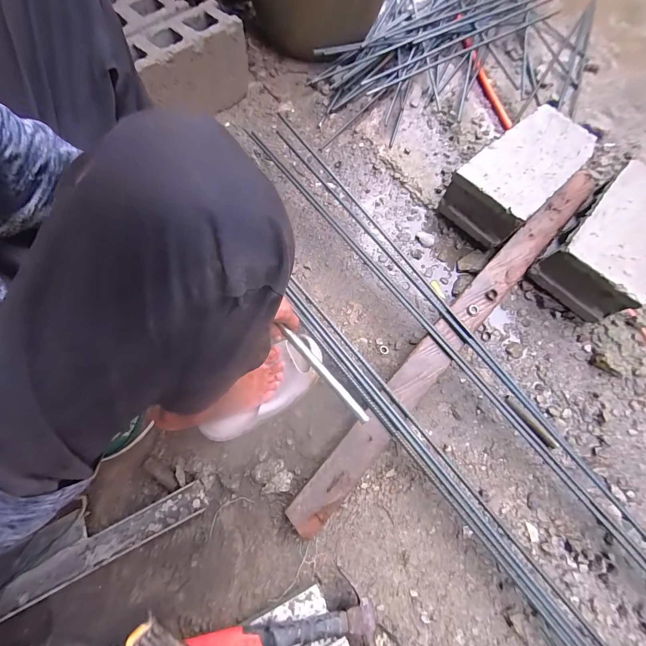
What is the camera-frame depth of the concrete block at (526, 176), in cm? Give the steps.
Edges: (458, 226), (569, 118)
Physical size across the line of sight ≈ 41.5 cm
Apparent size = √((569 − 458)² + (226 − 118)²) = 155 px
Focal length ≈ 300 px
Depth = focal length × physical size / apparent size = 300 × 41.5 / 155 = 80.3 cm
